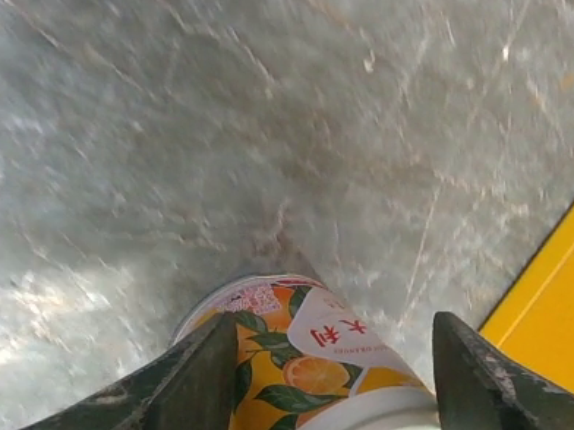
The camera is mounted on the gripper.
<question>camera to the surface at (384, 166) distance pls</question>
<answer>18.7 cm</answer>
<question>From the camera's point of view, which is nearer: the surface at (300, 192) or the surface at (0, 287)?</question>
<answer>The surface at (0, 287)</answer>
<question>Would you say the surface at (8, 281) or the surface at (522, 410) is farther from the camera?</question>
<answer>The surface at (8, 281)</answer>
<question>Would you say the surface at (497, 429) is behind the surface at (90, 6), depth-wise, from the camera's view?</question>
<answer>No</answer>
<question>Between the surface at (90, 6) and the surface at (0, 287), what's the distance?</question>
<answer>7.4 cm</answer>
